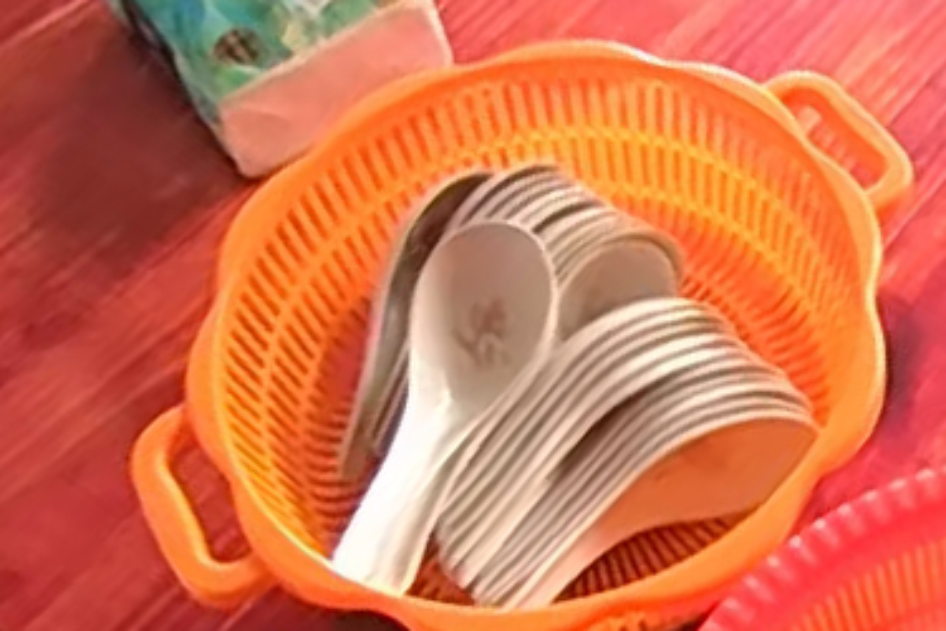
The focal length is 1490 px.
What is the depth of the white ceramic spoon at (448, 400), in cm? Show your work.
Opposite edges: (510, 223), (397, 596)
Real span across the view: about 12.5 cm
Span in pixels = sqrt((510 - 397)^2 + (596 - 223)^2) = 390 px
Distance from the camera = focal length * real span / span in pixels = 1490 * 12.5 / 390 = 47.8 cm
